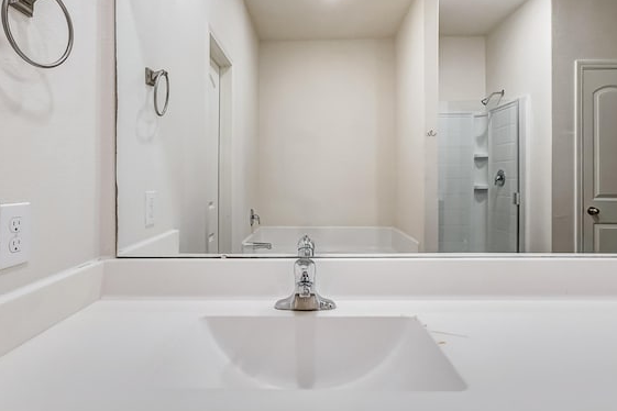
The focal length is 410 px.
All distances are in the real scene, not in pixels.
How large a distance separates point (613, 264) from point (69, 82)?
1.36 meters

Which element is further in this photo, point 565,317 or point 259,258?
point 259,258

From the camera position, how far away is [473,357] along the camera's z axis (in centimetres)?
67

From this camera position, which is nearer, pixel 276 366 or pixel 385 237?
pixel 276 366

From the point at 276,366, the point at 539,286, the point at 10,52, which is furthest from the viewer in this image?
the point at 539,286

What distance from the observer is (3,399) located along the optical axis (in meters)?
0.54

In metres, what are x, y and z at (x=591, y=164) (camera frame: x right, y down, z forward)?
(0.73, -0.11, 1.05)

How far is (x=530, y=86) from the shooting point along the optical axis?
1063mm

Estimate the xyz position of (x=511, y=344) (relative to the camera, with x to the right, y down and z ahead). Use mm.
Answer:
(357, 244, 718)

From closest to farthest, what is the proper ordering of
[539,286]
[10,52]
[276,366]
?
1. [10,52]
2. [276,366]
3. [539,286]

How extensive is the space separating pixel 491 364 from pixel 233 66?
3.17ft

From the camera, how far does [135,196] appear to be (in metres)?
1.08

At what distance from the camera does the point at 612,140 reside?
1.05m

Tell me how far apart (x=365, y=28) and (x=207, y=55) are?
0.45m

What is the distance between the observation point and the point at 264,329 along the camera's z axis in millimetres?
891

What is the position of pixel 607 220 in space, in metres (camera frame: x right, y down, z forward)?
(0.78, 0.04, 1.06)

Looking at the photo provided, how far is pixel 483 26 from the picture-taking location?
108 centimetres

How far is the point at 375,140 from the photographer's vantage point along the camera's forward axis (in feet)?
3.76

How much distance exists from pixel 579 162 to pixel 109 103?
1.20 m

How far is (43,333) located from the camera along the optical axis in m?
0.77

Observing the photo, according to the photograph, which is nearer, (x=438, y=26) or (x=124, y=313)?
(x=124, y=313)

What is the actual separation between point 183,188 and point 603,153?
112cm

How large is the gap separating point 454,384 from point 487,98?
2.50 feet
